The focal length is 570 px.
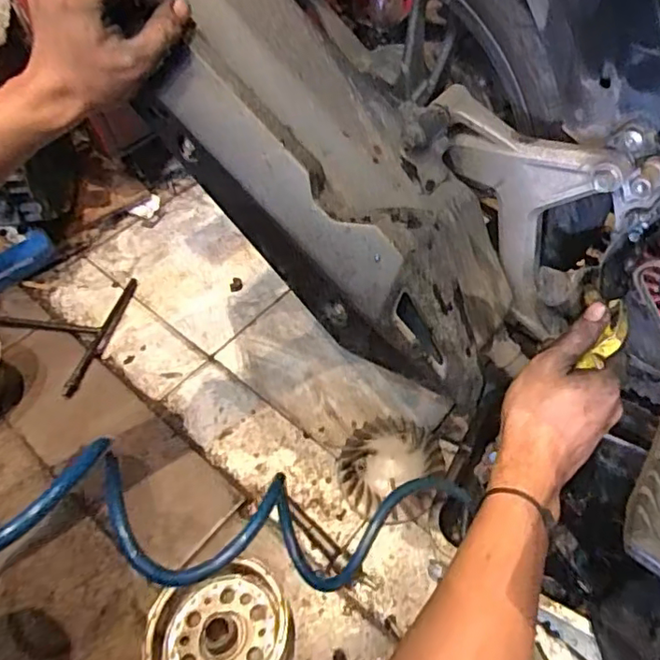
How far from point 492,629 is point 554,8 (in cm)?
39.1

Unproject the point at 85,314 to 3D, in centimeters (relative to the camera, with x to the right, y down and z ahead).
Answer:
(-33.8, -2.7, 85.3)

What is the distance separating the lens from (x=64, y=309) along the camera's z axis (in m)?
0.862

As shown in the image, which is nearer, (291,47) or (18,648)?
(291,47)

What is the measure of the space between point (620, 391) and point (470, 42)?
37.5cm

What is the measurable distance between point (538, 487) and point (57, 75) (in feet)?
1.380

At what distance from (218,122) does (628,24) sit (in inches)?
11.01

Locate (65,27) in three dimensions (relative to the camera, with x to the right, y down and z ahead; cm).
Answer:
(-16.9, -19.6, 37.0)

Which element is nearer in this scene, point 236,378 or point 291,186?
point 291,186

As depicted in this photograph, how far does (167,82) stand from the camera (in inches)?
15.85

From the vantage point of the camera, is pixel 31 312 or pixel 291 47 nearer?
pixel 291 47

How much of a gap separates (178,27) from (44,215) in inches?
20.79

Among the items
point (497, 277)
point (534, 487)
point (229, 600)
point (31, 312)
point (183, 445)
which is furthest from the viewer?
point (31, 312)

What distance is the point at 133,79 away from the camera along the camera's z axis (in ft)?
1.247

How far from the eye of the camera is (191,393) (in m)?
0.769

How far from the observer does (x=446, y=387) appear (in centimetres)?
43.4

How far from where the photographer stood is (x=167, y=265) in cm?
90.0

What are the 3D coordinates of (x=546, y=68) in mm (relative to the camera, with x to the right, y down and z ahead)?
(165, -200, 395)

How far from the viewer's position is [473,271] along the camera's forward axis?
17.93 inches

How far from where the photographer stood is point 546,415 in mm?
386

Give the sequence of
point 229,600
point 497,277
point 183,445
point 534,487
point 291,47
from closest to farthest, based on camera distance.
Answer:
point 534,487 → point 291,47 → point 497,277 → point 229,600 → point 183,445

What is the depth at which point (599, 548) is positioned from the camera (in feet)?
1.960

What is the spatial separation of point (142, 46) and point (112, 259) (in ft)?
1.934
